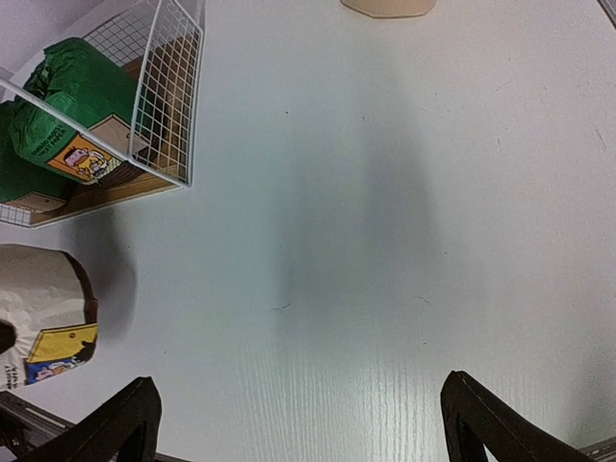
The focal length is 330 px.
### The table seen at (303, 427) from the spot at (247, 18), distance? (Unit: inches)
Approximately 15.9 in.

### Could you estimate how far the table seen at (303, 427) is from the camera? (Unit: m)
0.227 m from the camera.

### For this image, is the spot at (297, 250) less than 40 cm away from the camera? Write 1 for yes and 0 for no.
1

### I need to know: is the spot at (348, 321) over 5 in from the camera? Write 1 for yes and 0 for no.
1

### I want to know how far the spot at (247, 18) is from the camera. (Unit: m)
Roughly 0.312 m.

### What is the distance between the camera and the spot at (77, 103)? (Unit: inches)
7.8 in.

